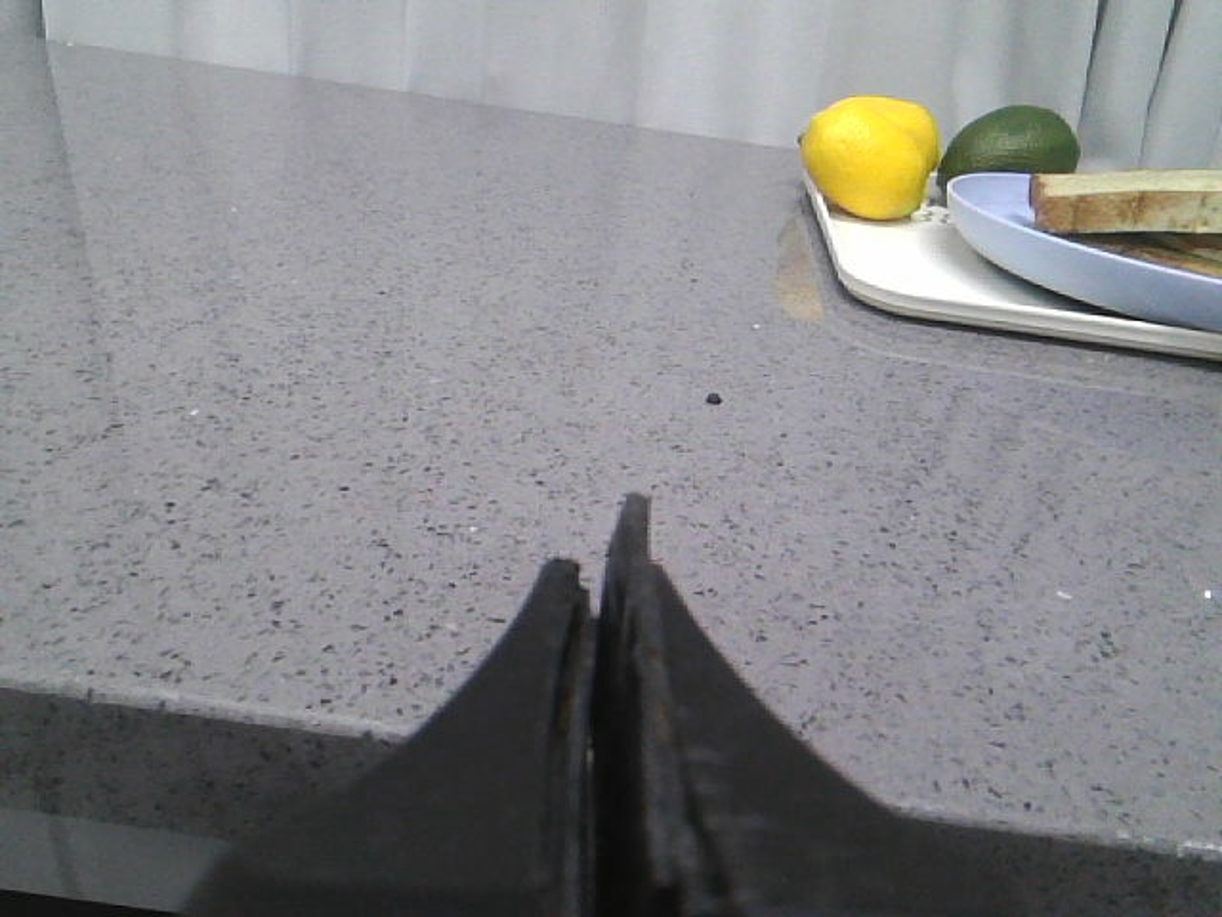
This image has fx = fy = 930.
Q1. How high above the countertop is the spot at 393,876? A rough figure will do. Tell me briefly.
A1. It's 10cm up.

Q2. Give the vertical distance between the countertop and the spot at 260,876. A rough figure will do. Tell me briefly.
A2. It's 10cm up.

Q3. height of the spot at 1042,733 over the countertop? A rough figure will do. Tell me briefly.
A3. It's 0cm up.

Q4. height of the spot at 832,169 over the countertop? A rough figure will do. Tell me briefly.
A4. It's 3cm up.

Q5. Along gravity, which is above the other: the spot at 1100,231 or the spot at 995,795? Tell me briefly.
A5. It's the spot at 1100,231.

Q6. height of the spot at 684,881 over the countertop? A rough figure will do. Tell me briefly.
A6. It's 9cm up.

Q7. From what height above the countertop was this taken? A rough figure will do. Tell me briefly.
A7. The camera is at 15cm.

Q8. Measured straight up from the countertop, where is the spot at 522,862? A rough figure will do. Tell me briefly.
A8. It's 10cm up.

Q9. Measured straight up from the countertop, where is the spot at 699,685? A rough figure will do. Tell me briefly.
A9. Its height is 9cm.

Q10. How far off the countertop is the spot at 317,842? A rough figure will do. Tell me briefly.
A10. It's 9cm up.

